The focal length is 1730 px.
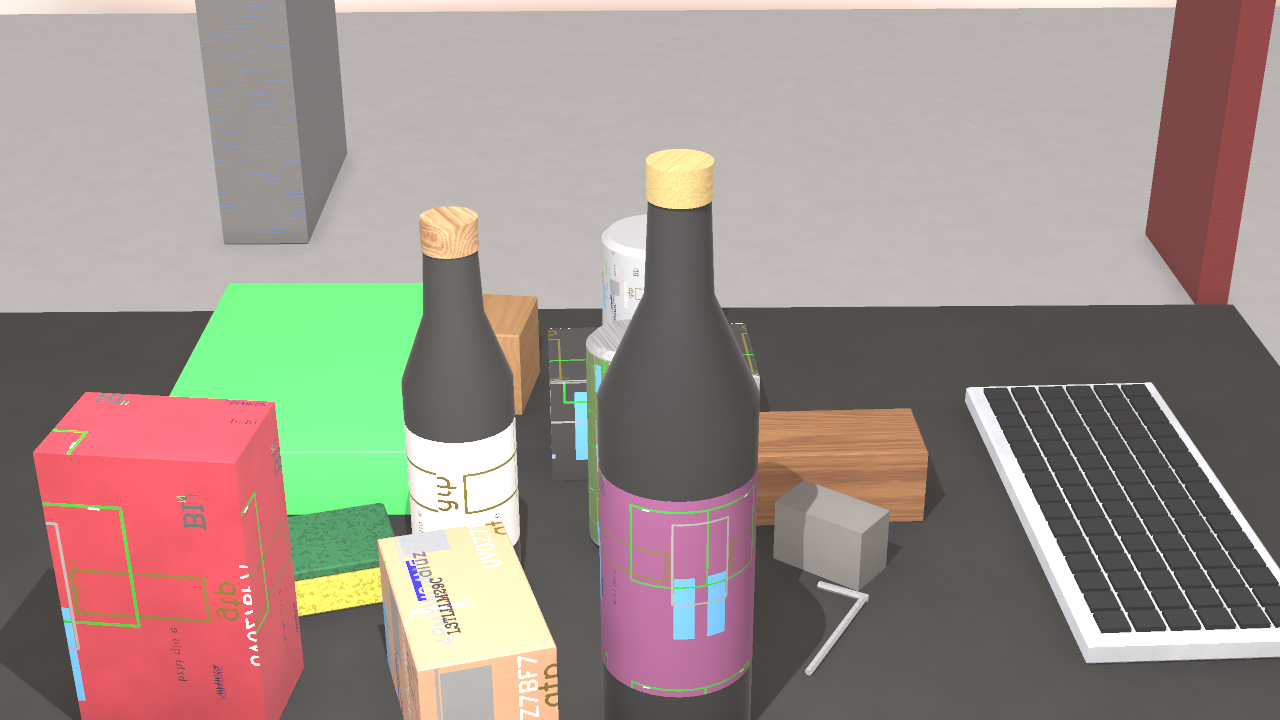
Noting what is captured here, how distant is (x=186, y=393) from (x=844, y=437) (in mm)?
423

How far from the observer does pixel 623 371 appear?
2.578ft

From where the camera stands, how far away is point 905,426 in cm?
106.4

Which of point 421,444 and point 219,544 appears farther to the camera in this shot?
point 421,444

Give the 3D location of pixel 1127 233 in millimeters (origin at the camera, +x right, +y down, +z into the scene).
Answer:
(1068, -277, 3793)

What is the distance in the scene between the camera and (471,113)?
456.0 centimetres

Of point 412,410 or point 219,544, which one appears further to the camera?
point 412,410

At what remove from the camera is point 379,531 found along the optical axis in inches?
39.11

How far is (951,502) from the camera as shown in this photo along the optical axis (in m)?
1.078

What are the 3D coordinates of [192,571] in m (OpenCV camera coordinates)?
(-0.215, 0.102, 0.831)

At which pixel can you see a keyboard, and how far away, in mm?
(1130, 524), 1022 mm

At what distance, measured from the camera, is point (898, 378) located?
123.1 cm

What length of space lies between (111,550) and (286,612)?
0.101 metres

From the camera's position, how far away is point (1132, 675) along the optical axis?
91.9 centimetres

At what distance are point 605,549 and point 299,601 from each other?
0.224m

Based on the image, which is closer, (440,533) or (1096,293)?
(440,533)

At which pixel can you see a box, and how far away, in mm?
(172, 557), 829 mm

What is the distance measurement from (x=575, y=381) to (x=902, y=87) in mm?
3827

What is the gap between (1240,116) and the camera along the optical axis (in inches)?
128.63
